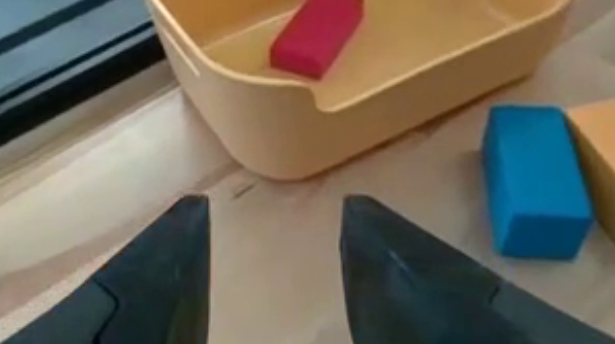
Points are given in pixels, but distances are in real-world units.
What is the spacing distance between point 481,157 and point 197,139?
0.139 metres

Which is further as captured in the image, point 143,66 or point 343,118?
point 143,66

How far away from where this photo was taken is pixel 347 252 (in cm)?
10.4

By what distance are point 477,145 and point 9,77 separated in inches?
63.88

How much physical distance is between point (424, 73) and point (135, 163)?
0.146m

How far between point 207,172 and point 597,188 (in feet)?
0.562

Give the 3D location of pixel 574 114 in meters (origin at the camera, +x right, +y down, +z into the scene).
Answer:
(0.114, -0.026, 0.303)

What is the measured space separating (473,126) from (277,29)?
0.408ft

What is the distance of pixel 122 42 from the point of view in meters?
0.365

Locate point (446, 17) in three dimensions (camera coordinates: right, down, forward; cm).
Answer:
(7.9, -8.9, 39.0)

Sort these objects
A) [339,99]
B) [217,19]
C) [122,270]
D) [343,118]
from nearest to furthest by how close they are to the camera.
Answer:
[122,270], [343,118], [339,99], [217,19]

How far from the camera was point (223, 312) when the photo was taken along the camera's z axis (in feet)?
0.910

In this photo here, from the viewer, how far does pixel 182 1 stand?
1.171ft

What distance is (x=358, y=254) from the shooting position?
0.097m

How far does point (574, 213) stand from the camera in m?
0.270

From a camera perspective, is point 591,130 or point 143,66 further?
point 143,66

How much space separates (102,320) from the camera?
65 millimetres

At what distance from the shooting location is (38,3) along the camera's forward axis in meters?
1.925

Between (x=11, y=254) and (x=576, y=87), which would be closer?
(x=11, y=254)

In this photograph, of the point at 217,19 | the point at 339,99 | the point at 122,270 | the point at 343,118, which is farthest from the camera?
the point at 217,19

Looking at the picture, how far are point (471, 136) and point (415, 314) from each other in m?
0.268

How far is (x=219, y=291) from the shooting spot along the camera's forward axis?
28.3 centimetres

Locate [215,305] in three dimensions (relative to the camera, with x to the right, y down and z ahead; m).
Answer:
(-0.039, 0.055, 0.279)
